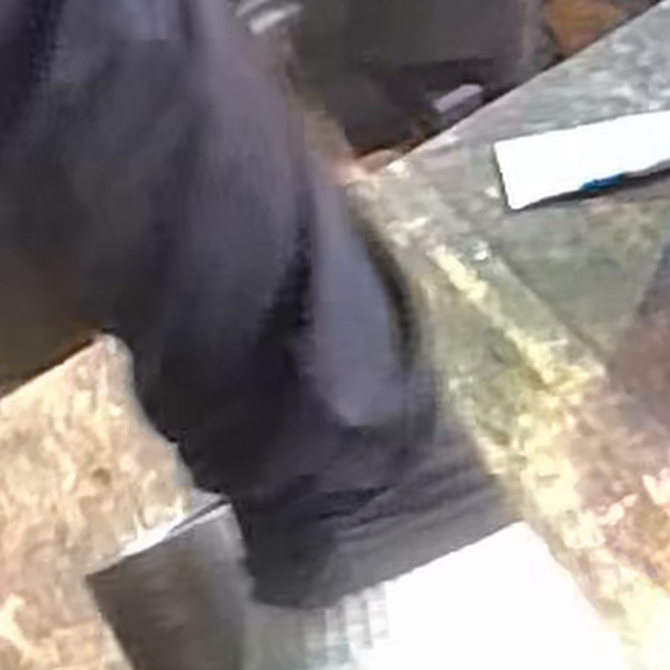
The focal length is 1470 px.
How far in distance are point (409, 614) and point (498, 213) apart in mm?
658

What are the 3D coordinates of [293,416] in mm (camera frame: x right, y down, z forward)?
(-10, 19, 341)

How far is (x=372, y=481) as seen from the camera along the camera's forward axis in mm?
354

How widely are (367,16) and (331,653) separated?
1074mm

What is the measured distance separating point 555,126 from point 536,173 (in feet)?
0.134

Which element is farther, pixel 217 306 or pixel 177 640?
pixel 177 640

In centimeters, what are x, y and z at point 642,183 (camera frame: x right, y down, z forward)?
(20.7, -10.2, 98.7)

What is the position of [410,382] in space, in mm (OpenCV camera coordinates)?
(18, 11, 350)

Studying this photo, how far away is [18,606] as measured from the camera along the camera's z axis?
2.839 ft

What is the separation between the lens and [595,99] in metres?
1.028

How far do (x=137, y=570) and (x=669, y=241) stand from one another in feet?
1.874

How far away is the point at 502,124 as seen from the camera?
1.019 meters

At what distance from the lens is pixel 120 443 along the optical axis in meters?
0.923

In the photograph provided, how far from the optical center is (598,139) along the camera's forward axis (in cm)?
99.9

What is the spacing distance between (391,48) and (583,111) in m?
0.415

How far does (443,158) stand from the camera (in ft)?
3.324

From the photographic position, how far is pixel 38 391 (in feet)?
3.099

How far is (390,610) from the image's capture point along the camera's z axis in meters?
0.352

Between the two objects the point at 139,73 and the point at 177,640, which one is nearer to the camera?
the point at 139,73

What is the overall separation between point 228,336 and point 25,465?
0.608m
